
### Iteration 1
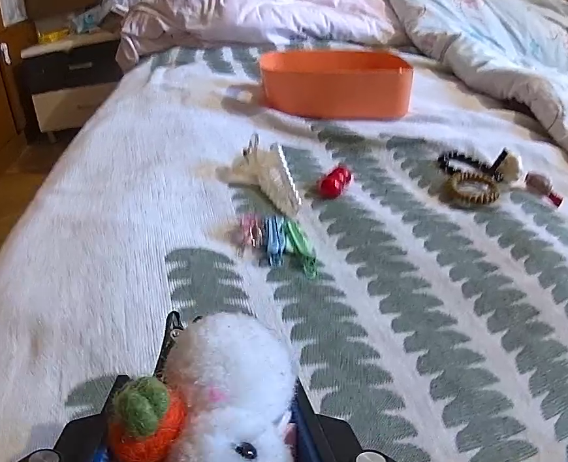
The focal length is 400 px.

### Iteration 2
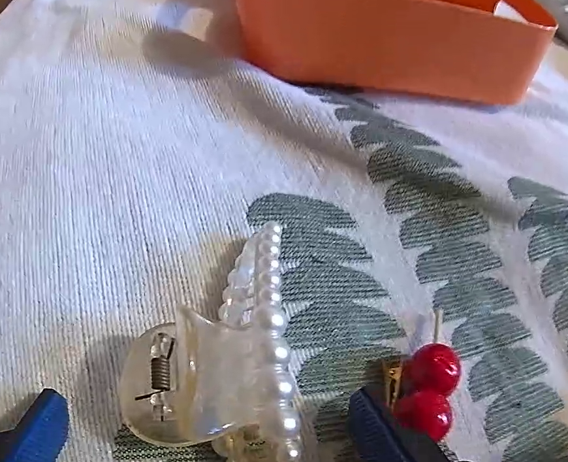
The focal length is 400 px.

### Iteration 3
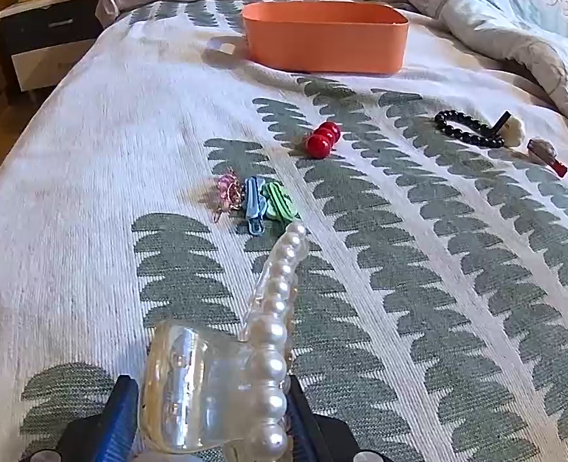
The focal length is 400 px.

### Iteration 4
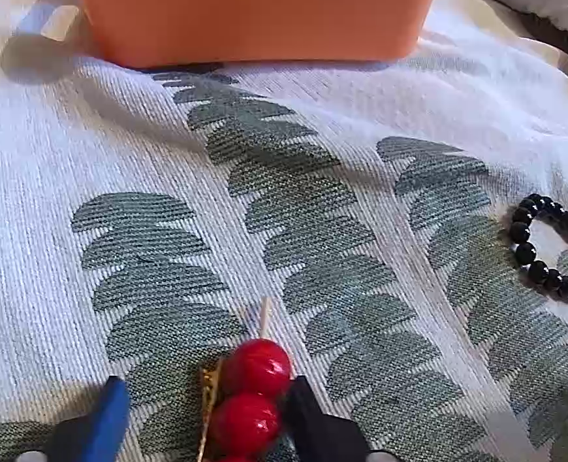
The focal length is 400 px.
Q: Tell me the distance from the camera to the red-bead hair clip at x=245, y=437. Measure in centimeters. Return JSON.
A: {"result_cm": 9.4}
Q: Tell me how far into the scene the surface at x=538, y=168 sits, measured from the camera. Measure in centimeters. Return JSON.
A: {"result_cm": 18.1}
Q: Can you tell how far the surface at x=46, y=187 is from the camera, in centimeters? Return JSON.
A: {"result_cm": 13.9}
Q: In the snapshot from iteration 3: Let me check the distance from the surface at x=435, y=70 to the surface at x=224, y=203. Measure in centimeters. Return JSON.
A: {"result_cm": 38.5}
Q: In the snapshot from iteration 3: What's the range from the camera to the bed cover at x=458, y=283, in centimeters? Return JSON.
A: {"result_cm": 22.4}
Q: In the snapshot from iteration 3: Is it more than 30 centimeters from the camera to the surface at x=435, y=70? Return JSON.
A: {"result": true}
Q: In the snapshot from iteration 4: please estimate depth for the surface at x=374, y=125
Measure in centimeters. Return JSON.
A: {"result_cm": 17.3}
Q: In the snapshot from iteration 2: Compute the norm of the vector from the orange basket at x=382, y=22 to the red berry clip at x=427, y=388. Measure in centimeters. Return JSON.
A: {"result_cm": 16.3}
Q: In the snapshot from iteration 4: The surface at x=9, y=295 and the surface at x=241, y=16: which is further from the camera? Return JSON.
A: {"result": "surface at x=241, y=16"}
